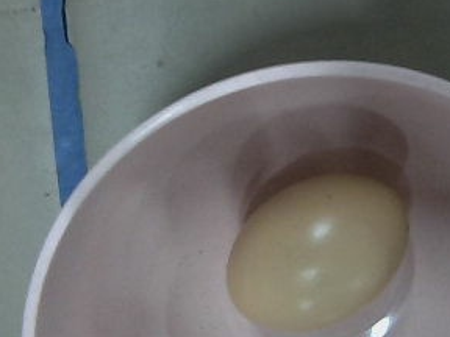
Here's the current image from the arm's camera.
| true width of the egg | 5.0 cm |
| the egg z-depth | 20.5 cm |
